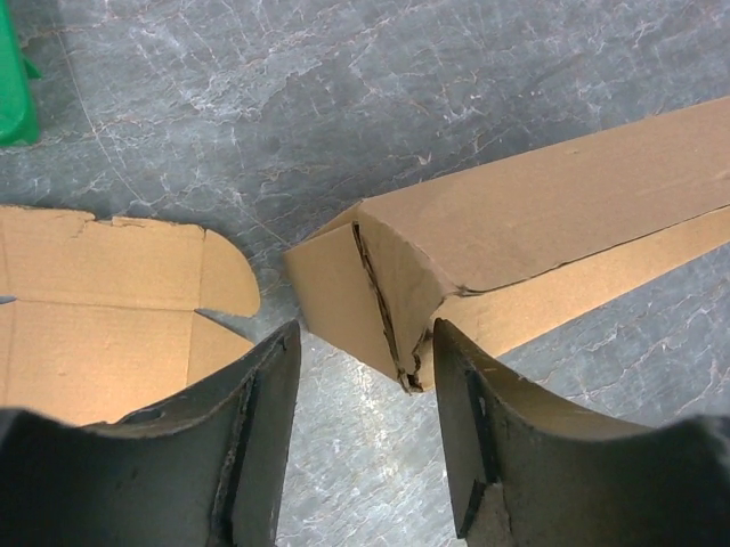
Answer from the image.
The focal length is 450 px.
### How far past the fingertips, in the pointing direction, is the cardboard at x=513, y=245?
For the fingertips to be even with the cardboard at x=513, y=245, the arm must advance 2.4 cm.

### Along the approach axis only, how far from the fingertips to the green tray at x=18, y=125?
Along the tool axis, the green tray at x=18, y=125 sits beyond the tool tip by 11.5 cm.

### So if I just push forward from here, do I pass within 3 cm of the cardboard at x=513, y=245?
Nope.

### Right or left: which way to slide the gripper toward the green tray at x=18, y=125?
From the hand's current position, the green tray at x=18, y=125 is to the left.

